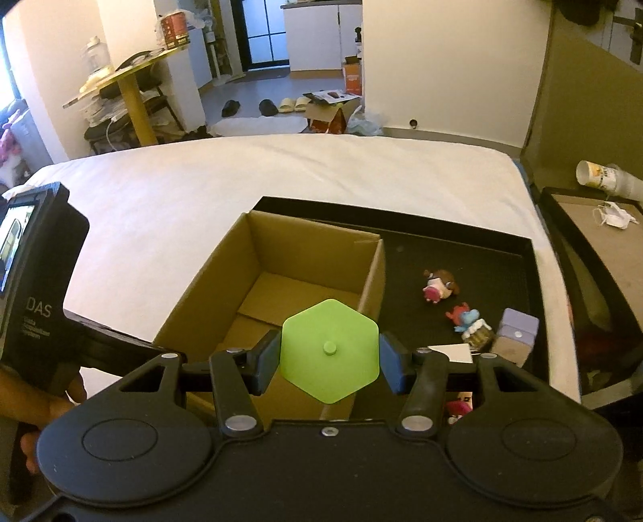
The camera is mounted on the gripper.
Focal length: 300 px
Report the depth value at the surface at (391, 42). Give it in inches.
approx. 44 inches

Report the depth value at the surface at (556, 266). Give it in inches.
approx. 13 inches

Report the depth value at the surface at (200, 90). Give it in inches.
approx. 91 inches

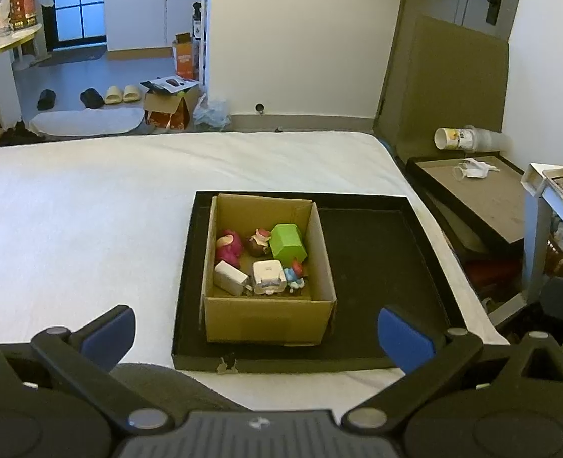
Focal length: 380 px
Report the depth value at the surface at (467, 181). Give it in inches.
approx. 35 inches

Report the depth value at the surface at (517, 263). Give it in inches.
approx. 33 inches

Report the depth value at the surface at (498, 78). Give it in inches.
approx. 38 inches

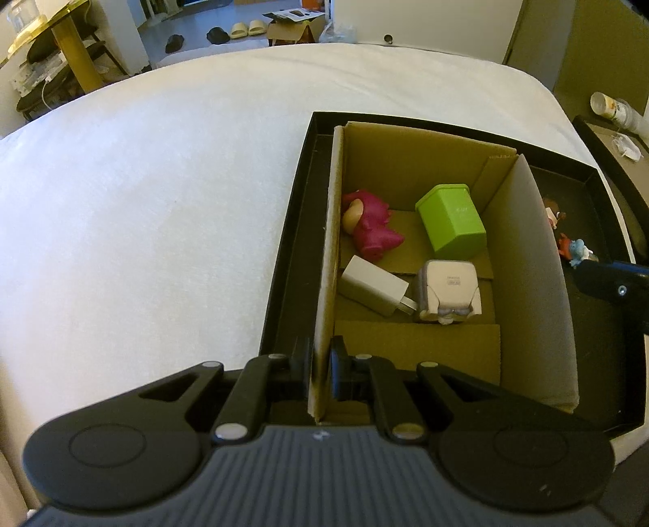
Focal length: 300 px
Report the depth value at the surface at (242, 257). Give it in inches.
approx. 10 inches

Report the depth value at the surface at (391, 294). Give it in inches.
approx. 8 inches

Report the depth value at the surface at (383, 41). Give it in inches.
approx. 45 inches

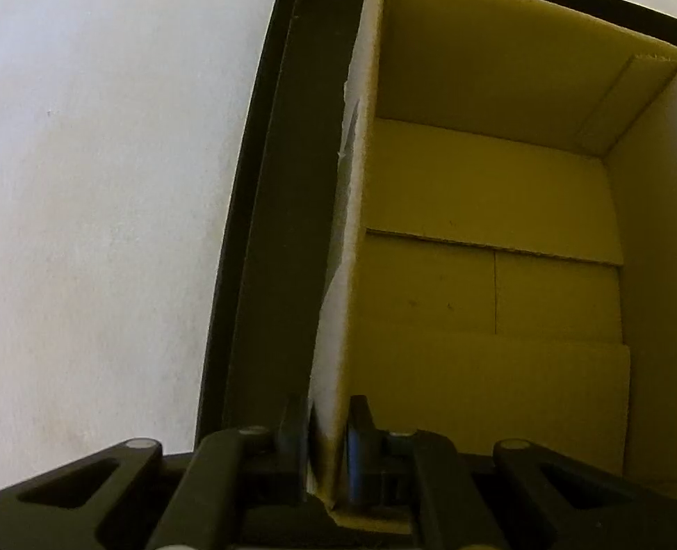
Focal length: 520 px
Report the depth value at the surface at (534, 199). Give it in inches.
approx. 9 inches

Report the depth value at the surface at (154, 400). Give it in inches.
approx. 9 inches

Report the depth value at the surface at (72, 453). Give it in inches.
approx. 8 inches

